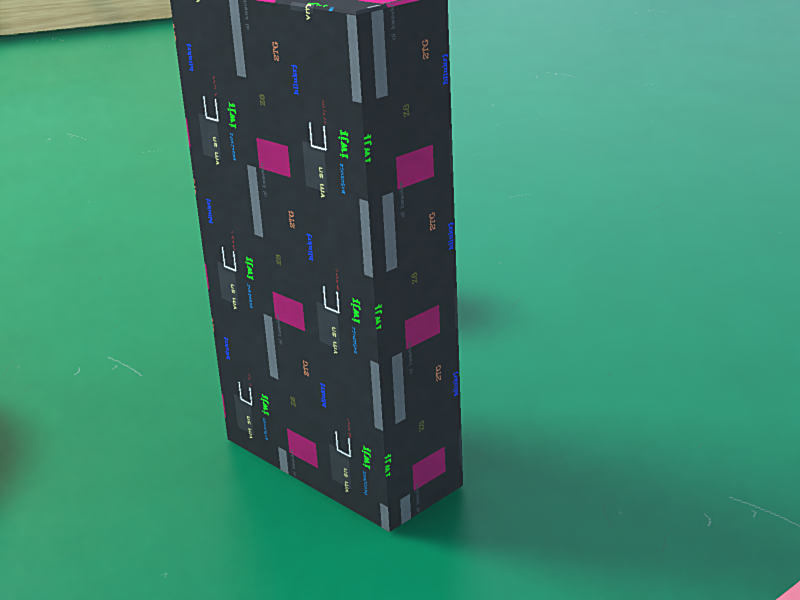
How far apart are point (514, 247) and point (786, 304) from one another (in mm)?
141

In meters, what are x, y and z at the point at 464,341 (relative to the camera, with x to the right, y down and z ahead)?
(0.028, 0.018, 0.497)

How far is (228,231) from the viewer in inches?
15.06

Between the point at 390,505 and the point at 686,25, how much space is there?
81.3cm

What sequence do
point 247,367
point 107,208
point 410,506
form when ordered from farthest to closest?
1. point 107,208
2. point 247,367
3. point 410,506

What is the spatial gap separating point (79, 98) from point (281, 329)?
0.615 meters

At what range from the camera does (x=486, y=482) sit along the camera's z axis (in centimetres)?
39.7

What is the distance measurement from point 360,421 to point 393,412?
1.3 centimetres

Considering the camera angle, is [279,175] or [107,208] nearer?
[279,175]

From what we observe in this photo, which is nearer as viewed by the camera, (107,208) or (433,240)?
(433,240)

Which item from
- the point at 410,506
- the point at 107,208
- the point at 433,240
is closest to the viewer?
the point at 433,240

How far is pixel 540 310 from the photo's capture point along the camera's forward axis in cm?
52.1

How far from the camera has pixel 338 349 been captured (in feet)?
1.179

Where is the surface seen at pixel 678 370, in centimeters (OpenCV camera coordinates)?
(11.3, 2.9, 46.3)

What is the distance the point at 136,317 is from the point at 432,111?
0.821ft

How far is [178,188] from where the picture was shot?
70.6 cm

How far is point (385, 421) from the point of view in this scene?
0.356m

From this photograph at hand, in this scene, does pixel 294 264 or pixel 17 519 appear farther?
pixel 17 519

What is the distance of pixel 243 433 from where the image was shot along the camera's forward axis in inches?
16.55

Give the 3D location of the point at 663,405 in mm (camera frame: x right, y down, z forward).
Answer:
(101, 41, 439)

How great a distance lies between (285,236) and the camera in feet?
1.181

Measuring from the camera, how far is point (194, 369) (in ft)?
1.592

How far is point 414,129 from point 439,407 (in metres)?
0.095
